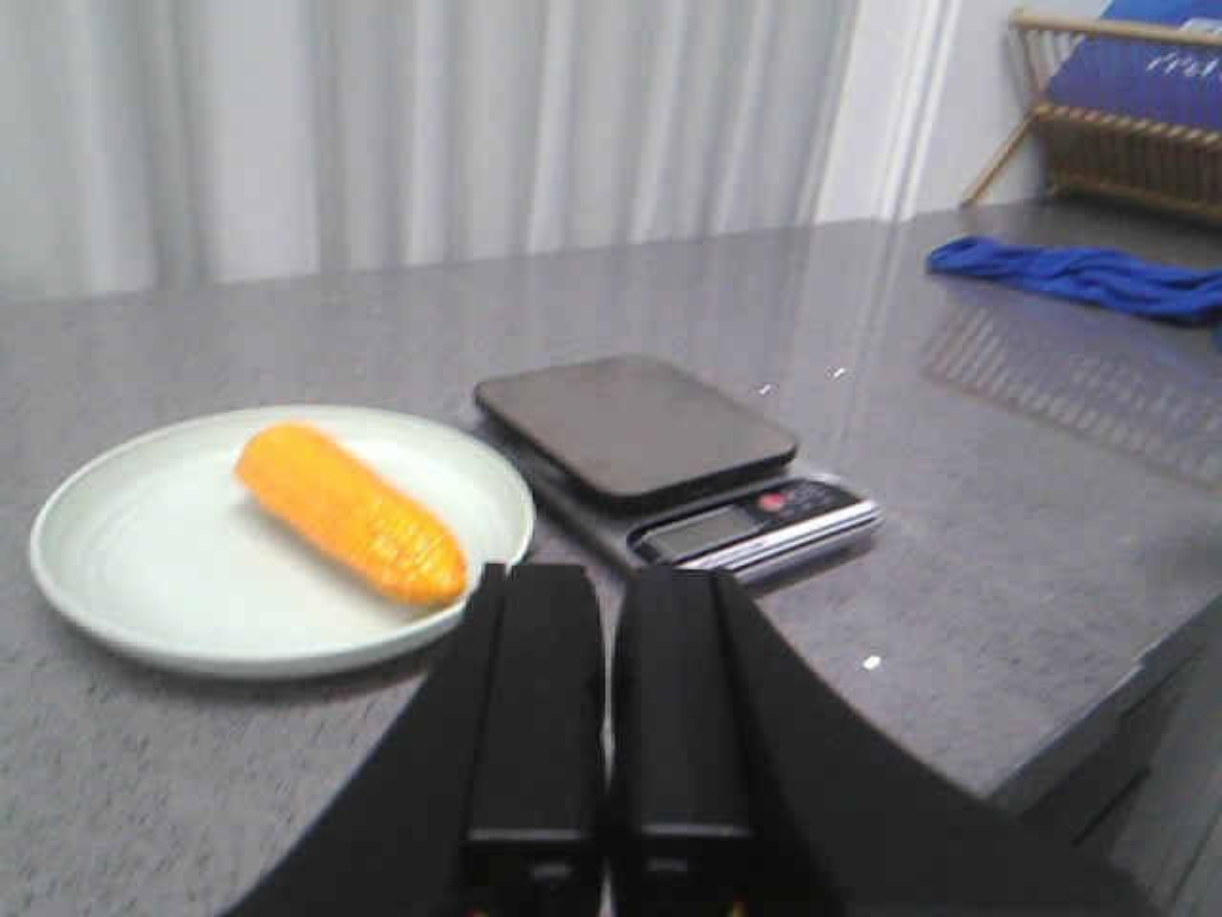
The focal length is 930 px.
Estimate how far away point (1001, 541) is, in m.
0.48
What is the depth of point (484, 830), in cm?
7.2
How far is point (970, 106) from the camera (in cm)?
125.8
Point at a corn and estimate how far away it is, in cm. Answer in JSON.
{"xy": [298, 472], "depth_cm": 39.9}
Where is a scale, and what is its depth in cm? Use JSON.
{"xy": [646, 459], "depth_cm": 45.2}
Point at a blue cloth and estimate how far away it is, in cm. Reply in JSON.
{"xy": [1110, 277], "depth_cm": 92.2}
